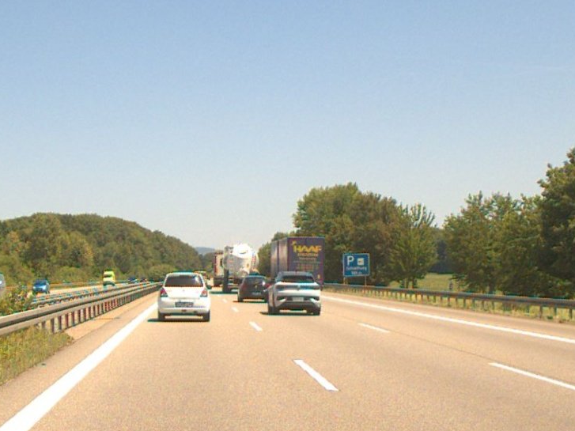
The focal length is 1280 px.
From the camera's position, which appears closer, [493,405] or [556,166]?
[493,405]

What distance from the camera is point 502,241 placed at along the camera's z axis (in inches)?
2854

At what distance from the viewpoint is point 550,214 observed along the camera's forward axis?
6261 centimetres

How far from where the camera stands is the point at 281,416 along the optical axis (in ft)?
45.4

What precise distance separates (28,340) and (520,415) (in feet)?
39.3

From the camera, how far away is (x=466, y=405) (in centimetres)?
1534

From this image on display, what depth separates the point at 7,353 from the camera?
66.2 feet

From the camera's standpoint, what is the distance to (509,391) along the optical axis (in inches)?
673

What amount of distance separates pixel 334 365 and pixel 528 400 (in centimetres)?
610

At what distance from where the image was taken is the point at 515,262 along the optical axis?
230 feet

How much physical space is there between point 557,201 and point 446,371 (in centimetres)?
4214

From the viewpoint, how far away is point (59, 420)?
1314 centimetres

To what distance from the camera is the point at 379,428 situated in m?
12.9

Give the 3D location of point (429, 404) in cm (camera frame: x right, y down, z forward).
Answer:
(170, 217, 1540)

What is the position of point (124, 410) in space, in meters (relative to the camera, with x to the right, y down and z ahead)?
(-1.83, 2.09, 14.20)

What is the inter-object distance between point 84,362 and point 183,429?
9.19 metres

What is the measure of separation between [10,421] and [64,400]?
2.04 m

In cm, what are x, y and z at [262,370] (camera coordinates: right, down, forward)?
(-41, 235, 2023)

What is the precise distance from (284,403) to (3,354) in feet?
22.3
